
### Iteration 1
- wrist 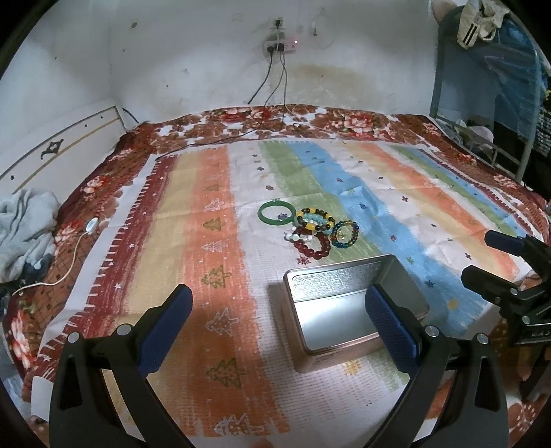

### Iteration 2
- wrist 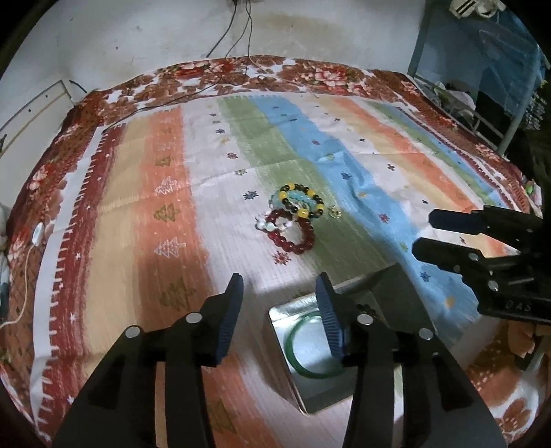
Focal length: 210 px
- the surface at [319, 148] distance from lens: 42.4 cm.
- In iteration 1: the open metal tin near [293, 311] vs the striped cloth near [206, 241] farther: The striped cloth.
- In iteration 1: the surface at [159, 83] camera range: 83.3 cm.
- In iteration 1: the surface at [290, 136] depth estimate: 82.0 cm.
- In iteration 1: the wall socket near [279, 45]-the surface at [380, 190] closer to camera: The surface at [380, 190].
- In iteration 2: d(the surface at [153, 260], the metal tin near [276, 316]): 17.6 cm.
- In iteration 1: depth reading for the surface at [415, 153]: 83.4 cm.
